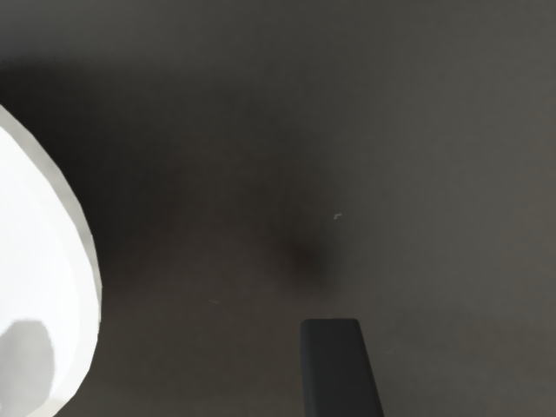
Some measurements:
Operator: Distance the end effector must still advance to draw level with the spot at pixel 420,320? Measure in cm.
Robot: around 1.0 cm
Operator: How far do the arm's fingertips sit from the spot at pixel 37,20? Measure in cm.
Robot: around 6.1 cm
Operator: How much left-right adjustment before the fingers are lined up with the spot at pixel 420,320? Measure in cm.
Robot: right 6.2 cm
